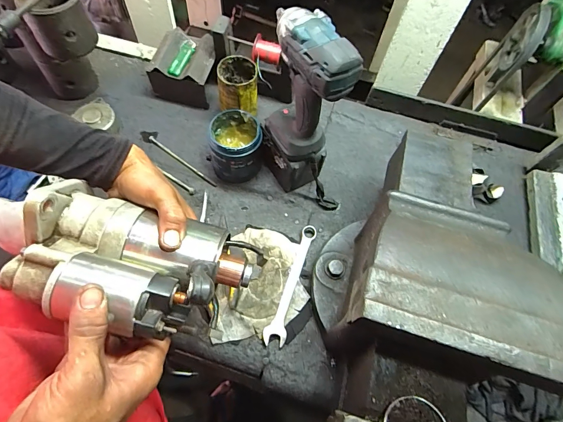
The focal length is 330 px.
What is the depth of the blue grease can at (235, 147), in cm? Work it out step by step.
Edges: (236, 109), (236, 184)
Actual size parallel to the image plane ~ 13.6 cm
Apparent size = 184 - 109 = 75 px
Depth = focal length * actual size / apparent size = 330 * 13.6 / 75 = 59.8 cm
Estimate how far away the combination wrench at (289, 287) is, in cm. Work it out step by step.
Edges: (305, 226), (274, 337)
Actual size parallel to the image plane ~ 18.7 cm
Apparent size = sqrt((305 - 274)**2 + (337 - 226)**2) = 115 px
Depth = focal length * actual size / apparent size = 330 * 18.7 / 115 = 53.7 cm
